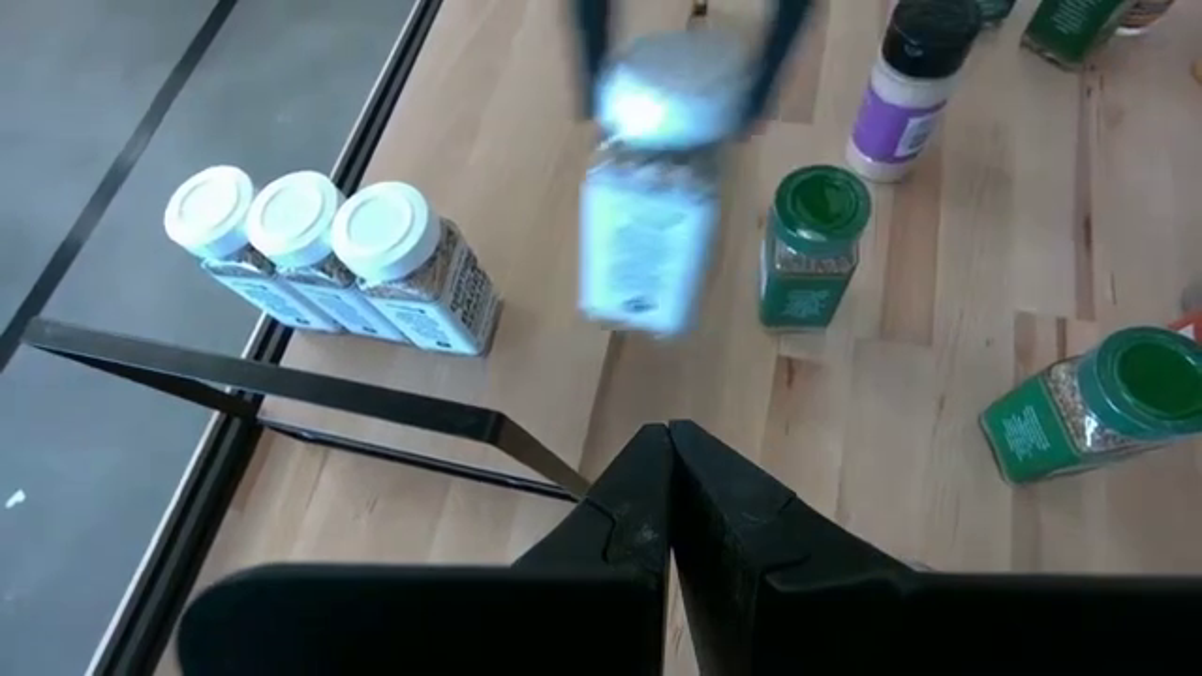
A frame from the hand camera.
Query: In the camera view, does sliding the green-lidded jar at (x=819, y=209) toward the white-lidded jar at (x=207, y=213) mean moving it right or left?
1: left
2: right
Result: 1
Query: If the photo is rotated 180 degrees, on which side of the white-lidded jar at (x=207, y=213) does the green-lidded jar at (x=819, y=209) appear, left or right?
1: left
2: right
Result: 1
